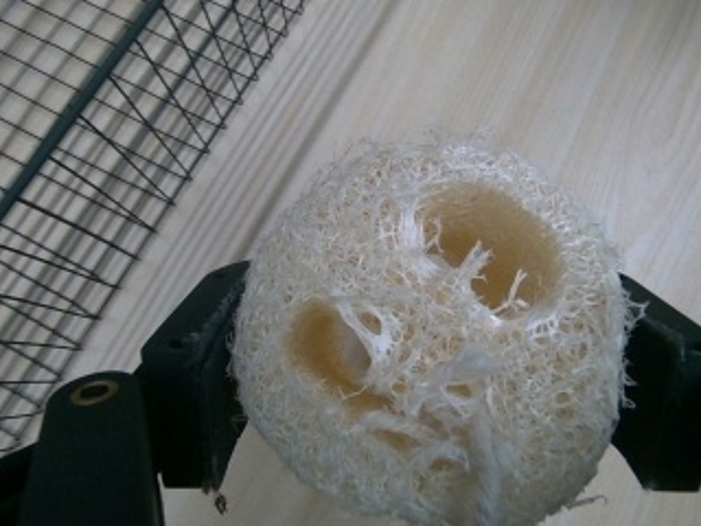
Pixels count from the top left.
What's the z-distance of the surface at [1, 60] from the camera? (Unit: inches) 8.5 in or so.
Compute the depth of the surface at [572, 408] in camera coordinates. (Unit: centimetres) Around 6.6 cm.
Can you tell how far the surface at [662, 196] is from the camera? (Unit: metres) 0.201 m from the camera.
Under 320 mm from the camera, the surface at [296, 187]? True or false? true
